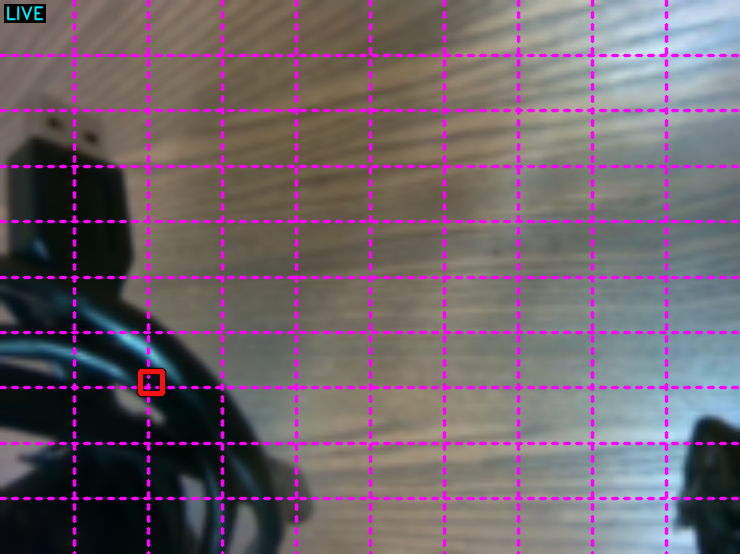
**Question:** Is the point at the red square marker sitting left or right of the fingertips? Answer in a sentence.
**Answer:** Relative to my fingers, the point at the red square marker is on my left.

